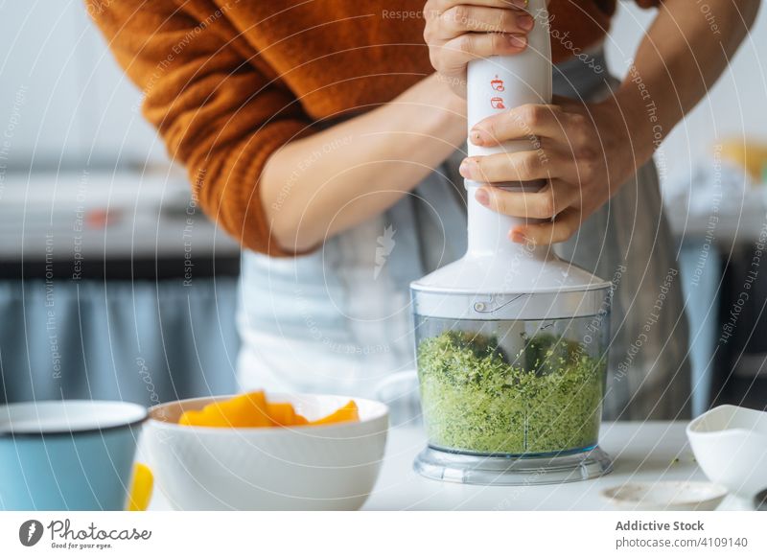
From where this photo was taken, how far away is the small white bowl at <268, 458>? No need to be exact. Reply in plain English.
In this image, the depth of the small white bowl at <268, 458> is roughly 76 cm.
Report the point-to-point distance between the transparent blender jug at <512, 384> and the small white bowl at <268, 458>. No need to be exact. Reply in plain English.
The distance from the transparent blender jug at <512, 384> to the small white bowl at <268, 458> is 16 cm.
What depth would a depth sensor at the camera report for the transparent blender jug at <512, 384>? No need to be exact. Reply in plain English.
Measured from the camera, the transparent blender jug at <512, 384> is 84 cm away.
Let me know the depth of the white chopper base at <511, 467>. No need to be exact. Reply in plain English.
Along the camera's viewing axis, the white chopper base at <511, 467> is 85 cm out.
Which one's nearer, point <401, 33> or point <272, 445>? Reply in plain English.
When point <401, 33> and point <272, 445> are compared by distance to the camera, the closer is point <272, 445>.
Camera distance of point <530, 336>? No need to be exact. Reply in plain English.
Point <530, 336> lies at roughly 84 cm from the camera.
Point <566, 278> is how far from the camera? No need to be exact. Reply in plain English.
The depth of point <566, 278> is 84 cm.
